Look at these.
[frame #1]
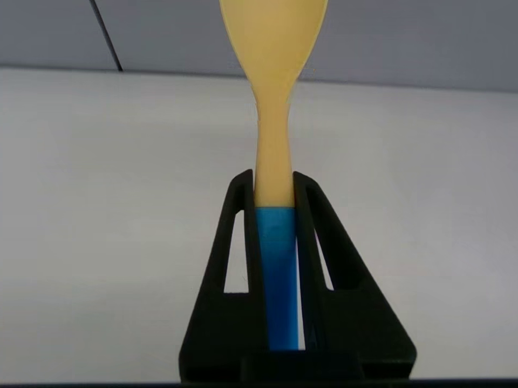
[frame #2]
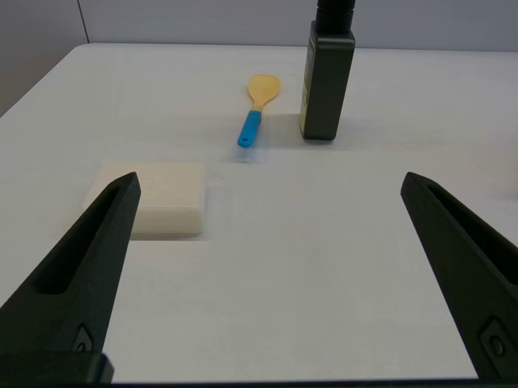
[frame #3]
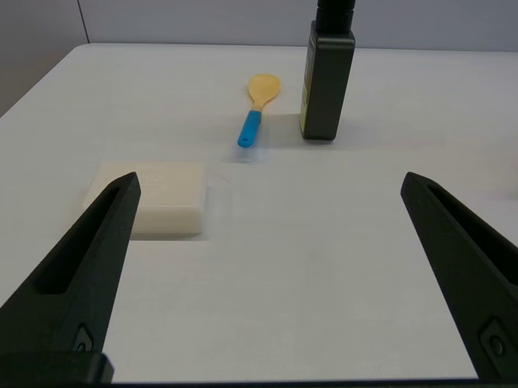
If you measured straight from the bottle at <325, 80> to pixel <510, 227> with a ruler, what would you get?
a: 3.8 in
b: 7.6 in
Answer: b
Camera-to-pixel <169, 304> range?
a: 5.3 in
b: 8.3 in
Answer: b
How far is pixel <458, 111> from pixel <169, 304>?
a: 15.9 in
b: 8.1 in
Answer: a
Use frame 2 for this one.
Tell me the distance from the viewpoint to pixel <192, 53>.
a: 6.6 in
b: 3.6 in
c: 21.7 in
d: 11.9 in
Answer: c
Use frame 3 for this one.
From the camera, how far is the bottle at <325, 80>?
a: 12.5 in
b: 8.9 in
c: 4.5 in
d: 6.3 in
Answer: a
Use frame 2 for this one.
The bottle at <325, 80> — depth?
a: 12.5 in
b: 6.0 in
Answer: a
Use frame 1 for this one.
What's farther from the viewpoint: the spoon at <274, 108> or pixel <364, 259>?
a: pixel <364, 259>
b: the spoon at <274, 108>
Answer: a
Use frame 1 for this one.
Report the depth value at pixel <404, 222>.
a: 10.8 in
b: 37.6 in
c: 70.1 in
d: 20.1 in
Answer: a
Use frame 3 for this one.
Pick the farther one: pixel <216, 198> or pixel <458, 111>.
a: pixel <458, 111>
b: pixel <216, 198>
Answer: a
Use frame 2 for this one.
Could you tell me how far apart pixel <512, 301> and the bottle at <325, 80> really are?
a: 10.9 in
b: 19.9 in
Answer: a
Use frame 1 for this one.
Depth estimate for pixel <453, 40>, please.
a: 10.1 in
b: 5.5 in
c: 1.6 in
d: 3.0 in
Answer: a
